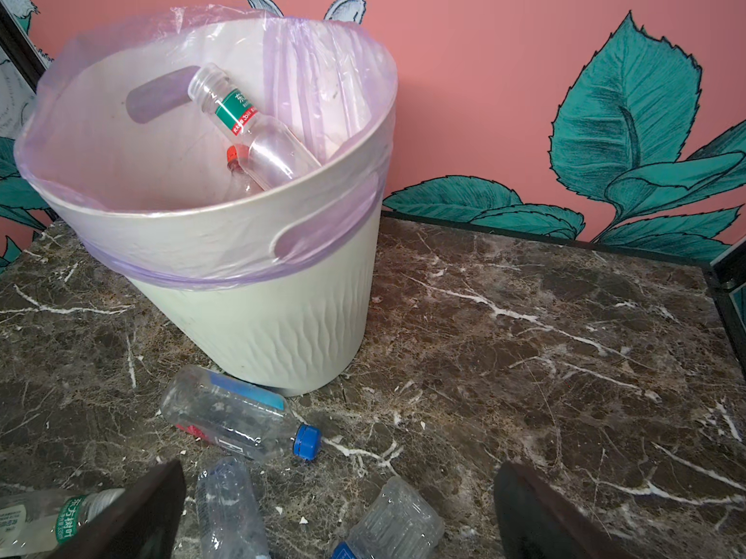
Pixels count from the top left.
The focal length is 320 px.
1. In an image editor, if I drag the gripper horizontally until it overlaps the blue-capped bottle at (223, 410), which direction, right or left, do I drag? Return JSON.
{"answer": "left"}
2. If a text caption were centered exactly between the blue-capped bottle at (223, 410) and the blue-labelled bottle at (390, 544), on which side of the caption would the blue-labelled bottle at (390, 544) be: left or right? Return JSON.
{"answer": "right"}
3. If this image were spun half a turn, would the gripper appear left of the blue-labelled bottle at (390, 544)? Return JSON.
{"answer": "no"}
4. If the items were listed from top to bottom as they appear in the image, would the blue-labelled bottle at (390, 544) come after the blue-capped bottle at (223, 410)? Return JSON.
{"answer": "yes"}
5. Measuring in pixels up from the bottom edge of the photo, is the blue-labelled bottle at (390, 544) at a greater height than the blue-capped bottle at (223, 410)? Return JSON.
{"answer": "no"}
